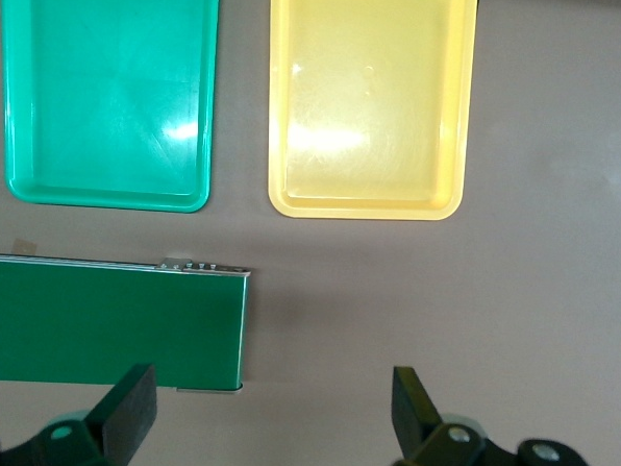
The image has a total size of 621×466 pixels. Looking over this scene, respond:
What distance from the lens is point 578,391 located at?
25.38 inches

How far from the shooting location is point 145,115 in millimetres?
525

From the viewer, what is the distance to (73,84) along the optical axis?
1.678 feet

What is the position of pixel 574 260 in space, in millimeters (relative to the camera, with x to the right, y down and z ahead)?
(401, 41, 612)

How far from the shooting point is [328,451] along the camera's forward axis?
0.618m

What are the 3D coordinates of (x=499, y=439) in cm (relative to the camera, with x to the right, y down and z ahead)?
(30.1, 32.9, 64.3)

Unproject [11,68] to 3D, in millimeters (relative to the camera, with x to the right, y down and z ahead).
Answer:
(-366, -202, 484)

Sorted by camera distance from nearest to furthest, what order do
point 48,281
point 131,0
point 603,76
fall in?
point 48,281
point 131,0
point 603,76

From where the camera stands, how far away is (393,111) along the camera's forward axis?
0.555 metres

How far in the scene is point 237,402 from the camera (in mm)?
593

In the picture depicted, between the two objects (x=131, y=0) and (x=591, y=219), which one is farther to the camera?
(x=591, y=219)

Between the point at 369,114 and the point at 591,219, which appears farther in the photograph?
the point at 591,219

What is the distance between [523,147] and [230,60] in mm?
428

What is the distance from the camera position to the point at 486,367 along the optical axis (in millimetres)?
623

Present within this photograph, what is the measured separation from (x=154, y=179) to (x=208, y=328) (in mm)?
211

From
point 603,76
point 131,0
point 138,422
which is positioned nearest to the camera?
point 138,422

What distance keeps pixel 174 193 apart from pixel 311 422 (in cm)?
39.3

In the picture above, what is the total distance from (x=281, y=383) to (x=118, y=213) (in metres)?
0.335

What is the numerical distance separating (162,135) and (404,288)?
1.315 feet

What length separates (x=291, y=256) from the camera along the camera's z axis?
57.0 centimetres

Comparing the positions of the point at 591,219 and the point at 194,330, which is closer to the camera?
the point at 194,330

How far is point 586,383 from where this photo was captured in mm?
644

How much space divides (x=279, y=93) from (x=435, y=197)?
0.258 meters
